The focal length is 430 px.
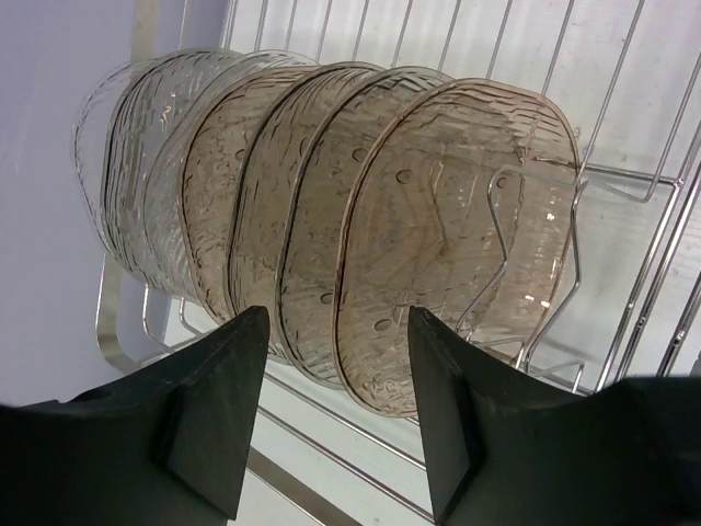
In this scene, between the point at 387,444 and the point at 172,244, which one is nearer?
the point at 172,244

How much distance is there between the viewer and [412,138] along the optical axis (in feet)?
0.522

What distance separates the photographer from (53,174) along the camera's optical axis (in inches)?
13.24

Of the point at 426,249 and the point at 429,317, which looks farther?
the point at 426,249

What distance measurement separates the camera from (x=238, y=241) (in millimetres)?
175

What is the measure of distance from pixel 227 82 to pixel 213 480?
0.570 ft

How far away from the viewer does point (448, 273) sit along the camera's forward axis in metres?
0.187

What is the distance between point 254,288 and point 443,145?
0.095 metres

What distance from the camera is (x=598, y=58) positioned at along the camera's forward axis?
0.736 ft

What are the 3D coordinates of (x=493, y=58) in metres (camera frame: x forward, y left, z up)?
(0.251, -0.083, 0.124)

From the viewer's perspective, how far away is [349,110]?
158 millimetres

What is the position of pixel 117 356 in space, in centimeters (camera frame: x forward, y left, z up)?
(29.3, 16.3, -6.1)

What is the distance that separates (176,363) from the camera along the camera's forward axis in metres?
0.093

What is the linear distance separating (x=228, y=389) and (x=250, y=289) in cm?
7.5

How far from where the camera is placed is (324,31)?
1.026 feet

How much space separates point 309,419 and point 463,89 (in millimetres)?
274

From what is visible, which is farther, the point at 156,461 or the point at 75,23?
the point at 75,23
